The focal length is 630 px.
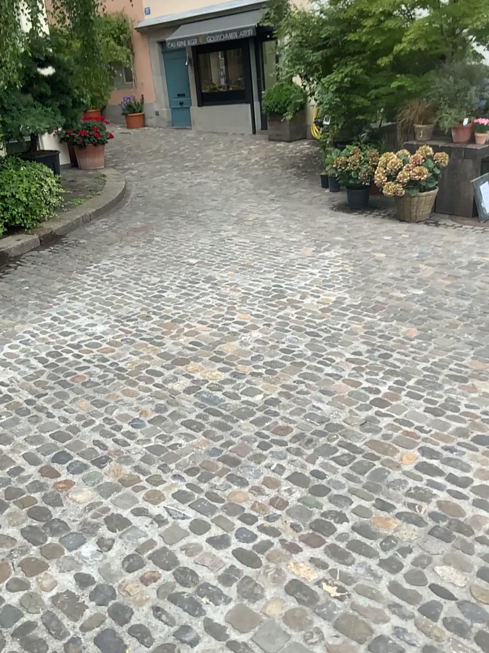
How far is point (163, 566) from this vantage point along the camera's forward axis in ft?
7.27

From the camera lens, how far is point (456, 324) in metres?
4.17

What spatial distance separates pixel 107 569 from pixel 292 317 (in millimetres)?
2513

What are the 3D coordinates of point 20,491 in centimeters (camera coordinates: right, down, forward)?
(-93, 68, 264)

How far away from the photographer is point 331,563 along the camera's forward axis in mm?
2204

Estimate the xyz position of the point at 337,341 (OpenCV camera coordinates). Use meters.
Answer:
(0.58, 0.10, 4.00)

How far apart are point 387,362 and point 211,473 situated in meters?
1.42

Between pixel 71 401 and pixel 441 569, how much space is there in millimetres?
2040

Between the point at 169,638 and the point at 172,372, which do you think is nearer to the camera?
the point at 169,638

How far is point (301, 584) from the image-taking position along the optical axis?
2.12m

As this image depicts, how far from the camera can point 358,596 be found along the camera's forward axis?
6.78ft

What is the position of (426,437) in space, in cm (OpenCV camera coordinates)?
(83, 50, 292)

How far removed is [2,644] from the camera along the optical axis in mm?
1932

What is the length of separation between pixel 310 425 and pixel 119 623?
1361 millimetres

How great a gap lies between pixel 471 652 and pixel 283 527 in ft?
2.47

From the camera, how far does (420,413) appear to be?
312 centimetres

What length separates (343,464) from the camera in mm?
2754

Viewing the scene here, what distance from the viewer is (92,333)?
4.33 metres

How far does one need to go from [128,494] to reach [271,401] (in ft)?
3.22
